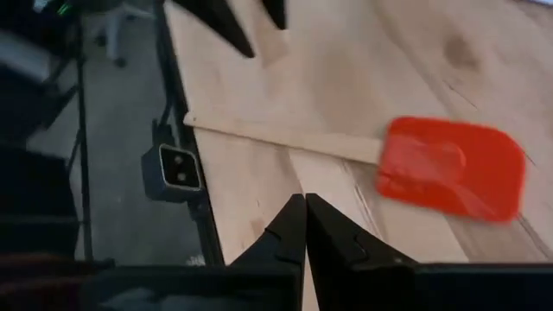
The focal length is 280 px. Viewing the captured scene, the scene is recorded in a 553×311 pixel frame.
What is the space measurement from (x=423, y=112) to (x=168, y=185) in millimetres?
219

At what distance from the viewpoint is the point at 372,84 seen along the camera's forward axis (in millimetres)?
237

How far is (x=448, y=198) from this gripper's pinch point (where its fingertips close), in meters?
0.127

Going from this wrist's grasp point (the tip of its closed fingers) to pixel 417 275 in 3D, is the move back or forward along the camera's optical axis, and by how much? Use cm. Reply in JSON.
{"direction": "back", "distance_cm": 7.4}

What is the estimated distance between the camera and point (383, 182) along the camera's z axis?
0.206m

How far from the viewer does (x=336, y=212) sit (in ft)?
0.282

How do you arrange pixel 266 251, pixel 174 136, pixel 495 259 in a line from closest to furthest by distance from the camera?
1. pixel 266 251
2. pixel 495 259
3. pixel 174 136

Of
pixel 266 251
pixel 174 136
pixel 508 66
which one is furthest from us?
pixel 174 136

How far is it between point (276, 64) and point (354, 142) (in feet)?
0.403

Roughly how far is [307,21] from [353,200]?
0.186m

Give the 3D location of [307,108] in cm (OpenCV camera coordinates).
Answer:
(2.4, -4.3, 26.0)

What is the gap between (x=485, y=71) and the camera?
200mm

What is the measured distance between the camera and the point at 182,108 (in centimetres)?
33.8

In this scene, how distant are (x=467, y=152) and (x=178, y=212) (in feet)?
0.916

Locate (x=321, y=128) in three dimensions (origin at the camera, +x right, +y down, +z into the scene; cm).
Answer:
(3.6, -2.4, 24.9)

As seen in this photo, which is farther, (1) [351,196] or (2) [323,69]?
(2) [323,69]

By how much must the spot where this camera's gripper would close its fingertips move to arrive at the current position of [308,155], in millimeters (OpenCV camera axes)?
(13, -18, 139)

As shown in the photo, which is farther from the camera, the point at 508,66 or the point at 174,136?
the point at 174,136

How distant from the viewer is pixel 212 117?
30.7 centimetres

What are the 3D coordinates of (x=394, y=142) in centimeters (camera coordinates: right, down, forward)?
(8.4, -0.9, 20.6)

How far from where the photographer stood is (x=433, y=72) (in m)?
0.217

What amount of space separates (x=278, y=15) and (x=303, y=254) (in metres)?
0.211

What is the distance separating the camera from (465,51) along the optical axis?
209 mm

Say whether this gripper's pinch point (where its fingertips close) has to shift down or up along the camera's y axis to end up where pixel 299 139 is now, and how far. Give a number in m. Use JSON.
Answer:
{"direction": "up", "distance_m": 0.033}

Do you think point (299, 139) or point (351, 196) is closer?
point (351, 196)

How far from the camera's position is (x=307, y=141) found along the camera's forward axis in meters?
0.246

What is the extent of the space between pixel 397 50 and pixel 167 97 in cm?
26.4
